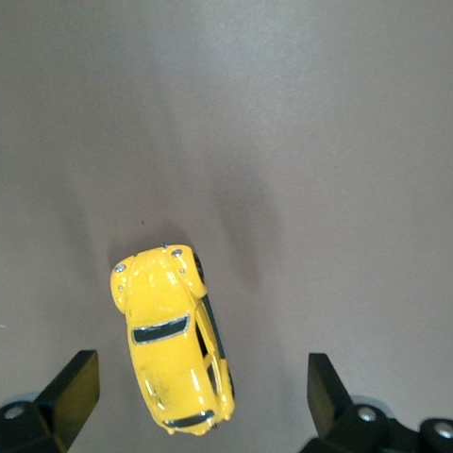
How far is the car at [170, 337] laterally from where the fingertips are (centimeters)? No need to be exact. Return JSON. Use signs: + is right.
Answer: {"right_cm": -2}
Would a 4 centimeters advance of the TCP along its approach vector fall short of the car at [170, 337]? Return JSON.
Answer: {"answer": false}
